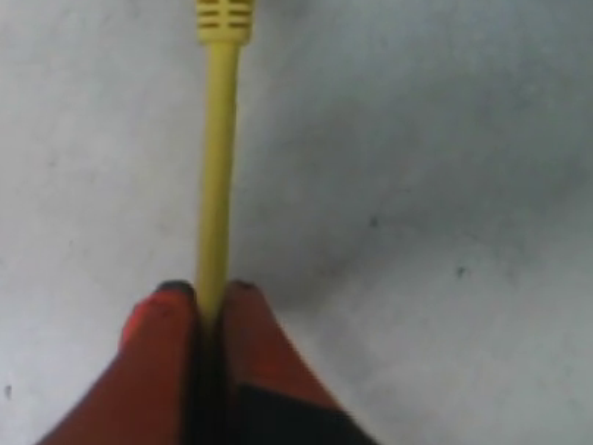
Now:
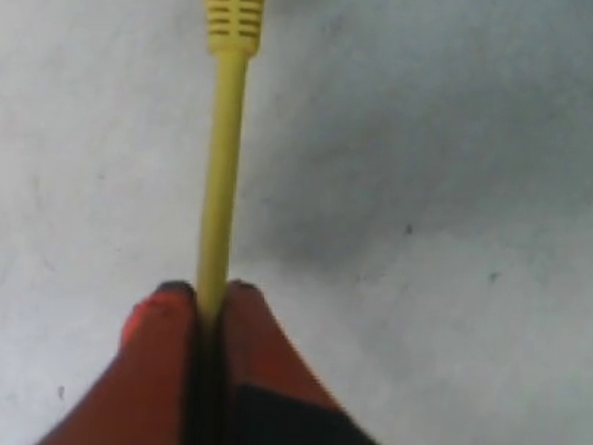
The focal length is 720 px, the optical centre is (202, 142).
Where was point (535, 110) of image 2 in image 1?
[504, 100]
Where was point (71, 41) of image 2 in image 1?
[19, 20]
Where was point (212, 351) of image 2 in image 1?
on the gripper
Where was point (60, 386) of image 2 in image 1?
[8, 386]
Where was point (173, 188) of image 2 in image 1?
[128, 178]
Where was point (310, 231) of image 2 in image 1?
[271, 224]
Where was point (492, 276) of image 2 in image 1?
[457, 272]
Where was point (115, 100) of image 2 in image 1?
[66, 84]
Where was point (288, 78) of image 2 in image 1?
[249, 63]
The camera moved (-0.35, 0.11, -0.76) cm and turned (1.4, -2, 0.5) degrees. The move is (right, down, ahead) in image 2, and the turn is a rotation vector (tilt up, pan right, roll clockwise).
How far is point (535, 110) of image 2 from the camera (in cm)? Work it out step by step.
In image 1: (504, 100)
Lens distortion: small
Without the rotation = (504, 100) rotated by (-1.4, 2, -0.5) degrees = (533, 114)
Parallax in y = 114 − 110 = 4 px, too small to triangulate
Depth by eye ≈ 14.0 cm
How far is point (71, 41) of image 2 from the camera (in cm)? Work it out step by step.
In image 1: (19, 20)
Lens distortion: small
Without the rotation = (19, 20) rotated by (-1.4, 2, -0.5) degrees = (45, 40)
Parallax in x = 45 − 71 = -26 px
Pixels from centre = 45 − 202 = -157 px
Depth = (focal length × move right − pixels from centre × move ahead) / parallax = (720 × (-0.35) − (-157) × (-0.76)) / (-26) = (-252 − 119.32) / (-26) = -371.32 / (-26) = 14.3 cm
